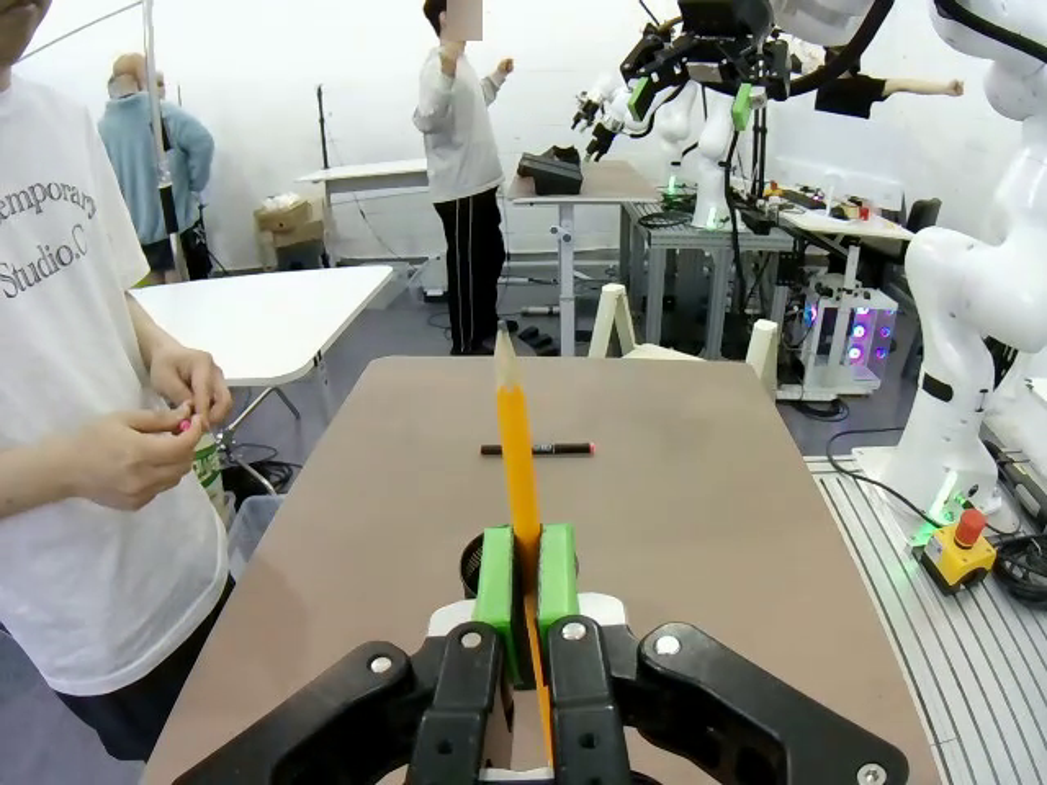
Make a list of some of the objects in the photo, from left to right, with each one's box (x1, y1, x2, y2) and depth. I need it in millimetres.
white folding table: [133, 265, 393, 438]; 1054 mm
plastic trash bin: [227, 496, 285, 581]; 1865 mm
cardboard box: [254, 201, 312, 234]; 3775 mm
cardboard box: [272, 219, 324, 249]; 3892 mm
white folding table: [298, 159, 429, 232]; 3507 mm
black mesh cup: [460, 533, 484, 600]; 414 mm
white folding table: [507, 160, 659, 357]; 2532 mm
white chair: [587, 285, 777, 397]; 1372 mm
white folding table: [779, 211, 914, 399]; 2190 mm

